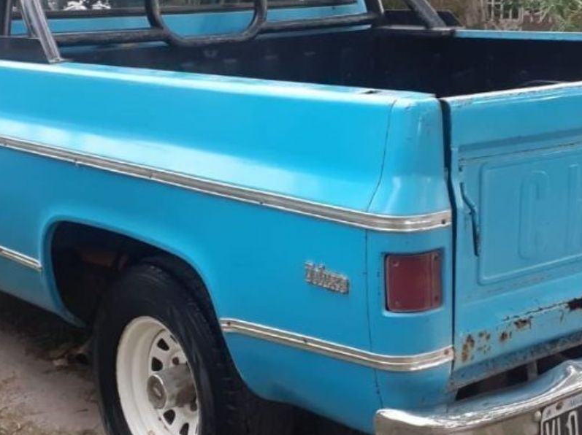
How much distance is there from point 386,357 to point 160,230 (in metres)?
0.89

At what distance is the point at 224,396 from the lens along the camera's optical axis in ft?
9.82

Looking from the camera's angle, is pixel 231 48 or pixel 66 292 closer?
pixel 66 292

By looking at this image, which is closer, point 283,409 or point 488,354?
point 488,354

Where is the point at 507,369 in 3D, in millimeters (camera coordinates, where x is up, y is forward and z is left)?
(-381, 2642, -543)

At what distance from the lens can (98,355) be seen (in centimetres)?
352

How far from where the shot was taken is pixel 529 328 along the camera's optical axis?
2613 mm

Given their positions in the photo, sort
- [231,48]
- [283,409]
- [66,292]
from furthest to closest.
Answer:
[231,48]
[66,292]
[283,409]

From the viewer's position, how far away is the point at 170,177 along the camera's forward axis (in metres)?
2.92

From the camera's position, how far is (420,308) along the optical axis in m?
2.40

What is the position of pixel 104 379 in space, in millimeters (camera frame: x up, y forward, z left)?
(-541, 3519, 626)

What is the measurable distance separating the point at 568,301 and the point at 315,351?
2.20 feet

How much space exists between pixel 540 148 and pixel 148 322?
1.39 m

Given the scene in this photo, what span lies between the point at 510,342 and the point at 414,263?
1.27 feet

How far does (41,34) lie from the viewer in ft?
11.6

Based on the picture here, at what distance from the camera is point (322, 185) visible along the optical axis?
8.18ft

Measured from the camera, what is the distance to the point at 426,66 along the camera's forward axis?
15.4ft

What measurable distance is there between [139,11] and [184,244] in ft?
5.58

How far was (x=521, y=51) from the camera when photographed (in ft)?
14.1

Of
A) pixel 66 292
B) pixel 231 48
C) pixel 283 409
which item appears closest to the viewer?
pixel 283 409

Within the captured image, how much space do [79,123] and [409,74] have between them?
193cm

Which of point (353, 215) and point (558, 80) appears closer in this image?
point (353, 215)

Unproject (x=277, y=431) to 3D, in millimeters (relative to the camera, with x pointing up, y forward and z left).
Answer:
(-626, 3086, 41)
